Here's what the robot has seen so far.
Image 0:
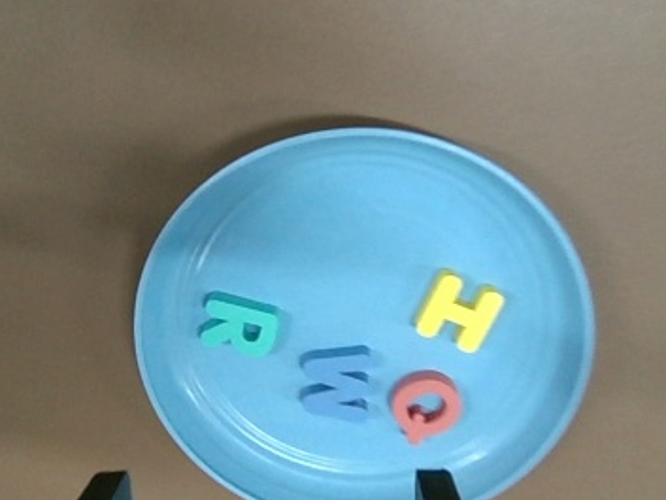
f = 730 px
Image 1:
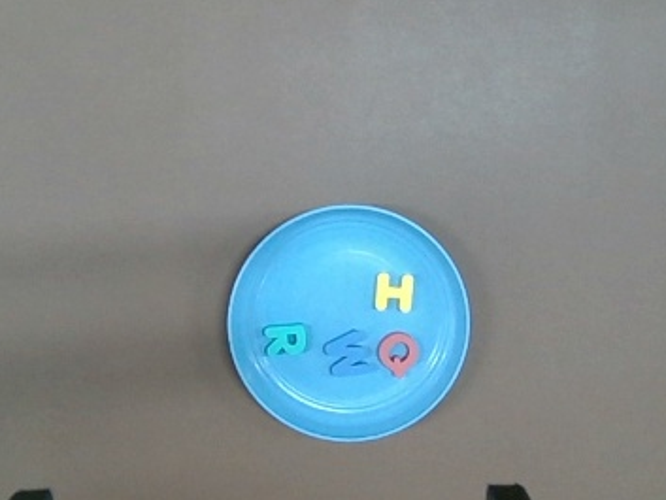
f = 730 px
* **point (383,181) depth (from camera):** 23.8 inches
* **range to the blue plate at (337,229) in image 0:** 12.5 inches
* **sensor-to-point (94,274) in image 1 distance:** 24.1 inches
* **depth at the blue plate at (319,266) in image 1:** 24.0 inches
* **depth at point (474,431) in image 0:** 13.7 inches
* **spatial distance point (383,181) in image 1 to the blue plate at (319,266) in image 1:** 3.5 inches
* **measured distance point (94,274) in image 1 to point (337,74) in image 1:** 10.3 inches
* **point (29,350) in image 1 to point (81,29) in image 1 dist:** 10.8 inches
